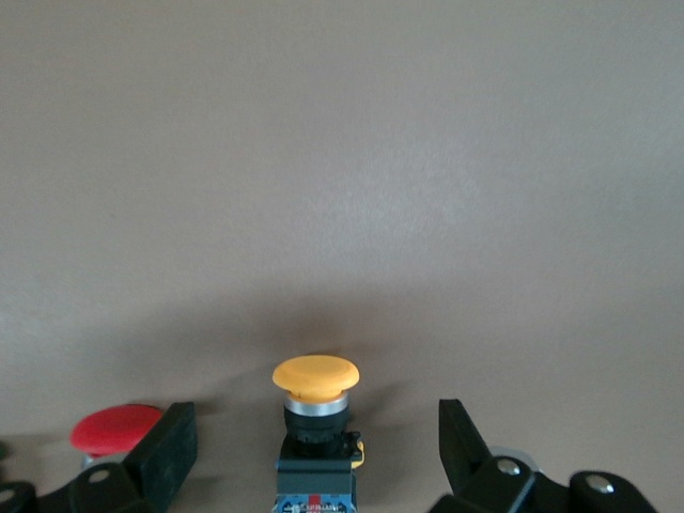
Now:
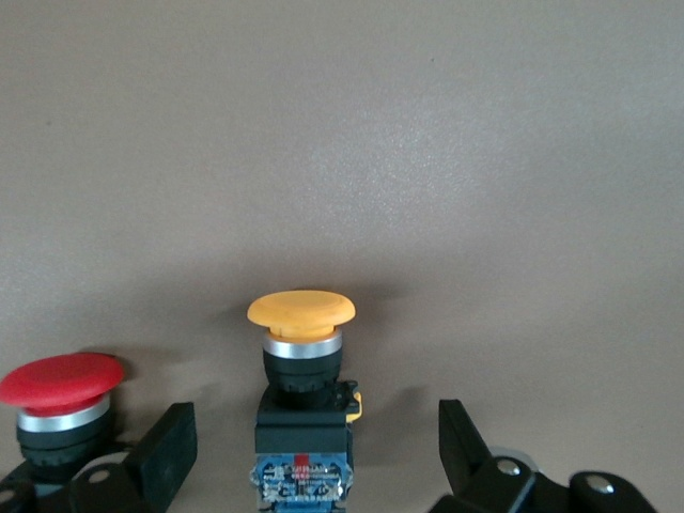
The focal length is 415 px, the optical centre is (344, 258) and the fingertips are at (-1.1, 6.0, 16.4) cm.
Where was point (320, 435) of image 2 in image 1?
[329, 479]
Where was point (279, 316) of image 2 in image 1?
[298, 382]
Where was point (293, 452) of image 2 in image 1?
[307, 493]
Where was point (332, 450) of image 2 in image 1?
[340, 492]
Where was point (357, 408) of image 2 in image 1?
[360, 457]
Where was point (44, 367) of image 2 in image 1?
[101, 417]
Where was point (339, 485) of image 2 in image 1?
out of view
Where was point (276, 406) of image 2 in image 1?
[294, 454]
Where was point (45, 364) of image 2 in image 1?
[102, 415]
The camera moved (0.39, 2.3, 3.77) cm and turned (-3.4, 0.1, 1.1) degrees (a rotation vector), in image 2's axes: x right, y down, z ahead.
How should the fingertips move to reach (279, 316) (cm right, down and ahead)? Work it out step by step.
Same point in image 1: (298, 382)
Lens distortion: small
With the camera's turn undone = (298, 382) rotated by (3.4, -0.1, -1.1) degrees = (300, 356)
Disparity in y = 356 - 316 = 40 px
Pixels from centre = 356 - 258 = 98 px
Depth = (focal length × move down - pixels from centre × move ahead) / disparity = (415 × 2.3 - 98 × 3.77) / 40 = (954.5 - 369.46) / 40 = 585.04 / 40 = 14.6 cm
Right of the camera = (x - centre x) × depth / focal length = (279 - 344) × 14.6 / 415 = -2.3 cm
Down from the camera = (y - centre y) × depth / focal length = (316 - 258) × 14.6 / 415 = 2.0 cm
Offset = (right, down, depth) - fingertips = (-2.3, 2.0, 14.6) - (-1.1, 6.0, 16.4) = (-1.2, -4.0, -1.8) cm
Between the fingers? no
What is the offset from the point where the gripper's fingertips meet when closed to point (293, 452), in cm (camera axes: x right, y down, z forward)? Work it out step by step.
Same point in image 1: (307, 493)
Lens distortion: small
With the camera's turn undone = (307, 493) rotated by (3.4, -0.1, -1.1) degrees = (312, 462)
Disparity in x = 312 - 293 = 19 px
Pixels from centre = 312 - 344 = -32 px
Depth = (focal length × move right - pixels from centre × move ahead) / disparity = (415 × 0.39 - (-32) × 3.77) / 19 = (161.85 - (-120.64)) / 19 = 282.49 / 19 = 14.9 cm
Right of the camera = (x - centre x) × depth / focal length = (293 - 344) × 14.9 / 415 = -1.8 cm
Down from the camera = (y - centre y) × depth / focal length = (452 - 258) × 14.9 / 415 = 7.0 cm
Offset = (right, down, depth) - fingertips = (-1.8, 7.0, 14.9) - (-1.1, 6.0, 16.4) = (-0.7, 1.0, -1.5) cm
Between the fingers? yes
